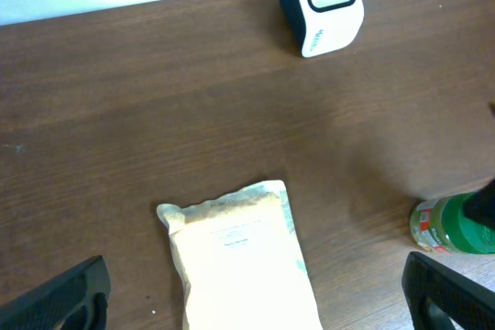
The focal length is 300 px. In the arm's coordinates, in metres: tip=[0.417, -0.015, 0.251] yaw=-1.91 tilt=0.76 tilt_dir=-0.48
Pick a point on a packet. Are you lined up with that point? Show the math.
Packet: pixel (234, 242)
Where the gripper would land if lowered vertically: (227, 259)
Error right in the image ≈ 0.006 m
Error up in the image ≈ 0.018 m
Image right, in the arm's axes = (cos(yaw), sin(yaw)) = (cos(-1.91), sin(-1.91)) = (-0.333, -0.943)
Image up, in the arm's axes = (-sin(yaw), cos(yaw)) = (0.943, -0.333)
Move = error right × image right + error up × image up = 0.006 × (-0.333, -0.943) + 0.018 × (0.943, -0.333) = (0.015, -0.012) m
Target = tip + move = (0.417, -0.015) + (0.015, -0.012) = (0.432, -0.027) m
Distance to move = √(0.015² + (-0.012)²) = 0.019 m
Lined up (within 0.02 m)? 0.019 < 0.02, so yes
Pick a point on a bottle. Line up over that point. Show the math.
Bottle: pixel (445, 232)
Where the gripper would land if lowered vertically: (227, 259)
Error right in the image ≈ 0.234 m
Error up in the image ≈ 0.028 m
Image right, in the arm's axes = (cos(yaw), sin(yaw)) = (cos(-1.91), sin(-1.91)) = (-0.333, -0.943)
Image up, in the arm's axes = (-sin(yaw), cos(yaw)) = (0.943, -0.333)
Move = error right × image right + error up × image up = 0.234 × (-0.333, -0.943) + 0.028 × (0.943, -0.333) = (-0.052, -0.230) m
Target = tip + move = (0.417, -0.015) + (-0.052, -0.230) = (0.365, -0.245) m
Distance to move = √((-0.052)² + (-0.230)²) = 0.236 m
Already lined up (within 0.02 m)? 0.236 ≥ 0.02, so no
